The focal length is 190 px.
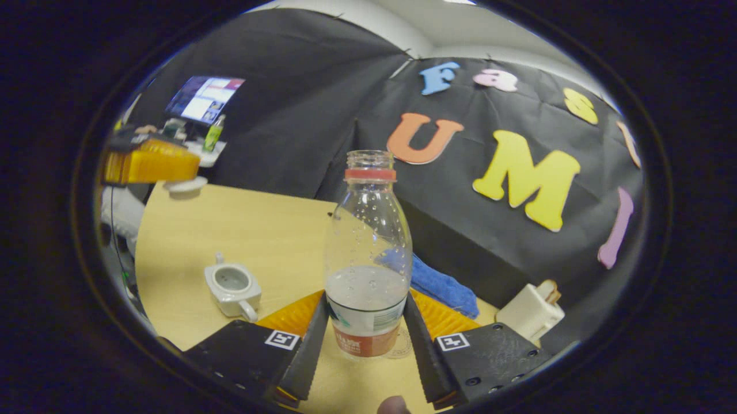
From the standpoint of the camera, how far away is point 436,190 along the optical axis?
627mm

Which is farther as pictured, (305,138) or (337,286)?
(305,138)

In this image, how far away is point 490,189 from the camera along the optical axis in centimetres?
49.6

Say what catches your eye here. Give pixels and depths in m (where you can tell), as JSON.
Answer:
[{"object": "clear water bottle", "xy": [368, 259]}, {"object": "white teapot", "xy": [231, 284], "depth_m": 0.174}, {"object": "white lid", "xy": [184, 186]}]

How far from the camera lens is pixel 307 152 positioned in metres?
0.93

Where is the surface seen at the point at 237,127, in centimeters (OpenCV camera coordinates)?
(-85.4, -74.6, 89.6)

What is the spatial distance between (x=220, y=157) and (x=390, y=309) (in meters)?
1.38

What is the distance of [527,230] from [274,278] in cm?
63.1

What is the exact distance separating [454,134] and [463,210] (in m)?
0.36

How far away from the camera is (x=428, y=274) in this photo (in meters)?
0.48

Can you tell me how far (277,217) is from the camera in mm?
499

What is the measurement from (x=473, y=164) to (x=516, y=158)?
0.555ft

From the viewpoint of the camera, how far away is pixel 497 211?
473 mm

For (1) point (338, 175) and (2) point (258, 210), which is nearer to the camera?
(2) point (258, 210)

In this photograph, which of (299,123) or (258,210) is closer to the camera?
(258,210)

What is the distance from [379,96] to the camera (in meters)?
0.91

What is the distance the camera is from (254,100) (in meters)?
0.85

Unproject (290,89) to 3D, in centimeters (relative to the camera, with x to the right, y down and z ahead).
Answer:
(-45.9, -95.3, 82.2)
